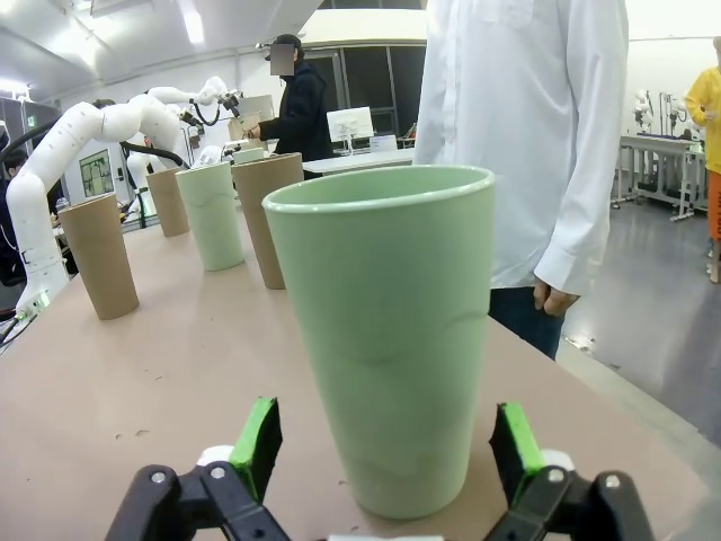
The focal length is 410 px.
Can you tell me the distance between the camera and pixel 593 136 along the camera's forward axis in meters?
0.490

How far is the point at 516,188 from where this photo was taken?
0.596 meters

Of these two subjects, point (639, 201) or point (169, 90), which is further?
point (639, 201)

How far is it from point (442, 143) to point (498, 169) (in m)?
0.144

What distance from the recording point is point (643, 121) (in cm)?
371.1

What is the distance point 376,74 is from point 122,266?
6611mm

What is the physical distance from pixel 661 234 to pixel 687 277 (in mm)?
1032

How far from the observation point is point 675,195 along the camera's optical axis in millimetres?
3551

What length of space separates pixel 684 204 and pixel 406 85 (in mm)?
4724

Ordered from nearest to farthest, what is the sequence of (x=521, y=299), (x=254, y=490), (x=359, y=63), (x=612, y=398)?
(x=254, y=490) < (x=521, y=299) < (x=612, y=398) < (x=359, y=63)

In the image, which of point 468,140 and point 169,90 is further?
point 169,90

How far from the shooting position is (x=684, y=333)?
1.621 metres

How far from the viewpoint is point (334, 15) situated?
17.016 feet

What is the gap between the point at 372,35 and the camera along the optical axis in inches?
215.20

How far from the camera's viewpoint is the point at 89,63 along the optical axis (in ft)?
12.589

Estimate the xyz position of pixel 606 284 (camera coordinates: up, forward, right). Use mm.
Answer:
(-4, 2271, 1582)

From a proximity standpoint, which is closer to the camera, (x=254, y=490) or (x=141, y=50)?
(x=254, y=490)

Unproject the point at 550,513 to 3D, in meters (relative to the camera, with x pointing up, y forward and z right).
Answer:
(-0.049, 0.071, 0.041)

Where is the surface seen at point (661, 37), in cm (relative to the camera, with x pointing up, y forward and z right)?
(301.9, 326.6, 369.4)

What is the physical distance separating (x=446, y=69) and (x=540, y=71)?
0.558 ft

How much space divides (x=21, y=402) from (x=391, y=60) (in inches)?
274.03

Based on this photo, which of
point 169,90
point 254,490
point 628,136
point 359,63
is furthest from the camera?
point 359,63

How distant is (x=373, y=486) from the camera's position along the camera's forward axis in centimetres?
17.2
